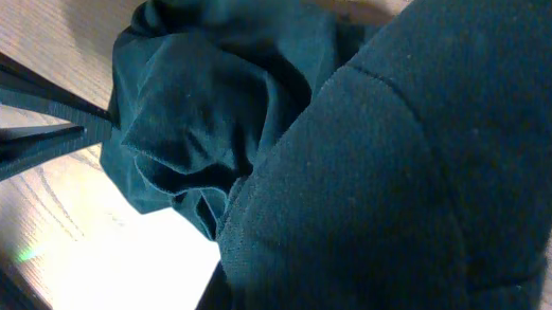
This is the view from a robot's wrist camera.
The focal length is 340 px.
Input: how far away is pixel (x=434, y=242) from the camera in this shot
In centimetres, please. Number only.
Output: 9.6
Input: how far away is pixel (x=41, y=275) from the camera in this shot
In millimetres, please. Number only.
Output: 331
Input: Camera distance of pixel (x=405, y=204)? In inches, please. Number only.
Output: 3.8
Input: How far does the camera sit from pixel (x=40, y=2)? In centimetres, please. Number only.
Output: 25.5
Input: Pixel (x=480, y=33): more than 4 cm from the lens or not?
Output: yes
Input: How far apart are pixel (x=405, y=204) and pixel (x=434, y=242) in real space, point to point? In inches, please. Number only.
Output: 0.5
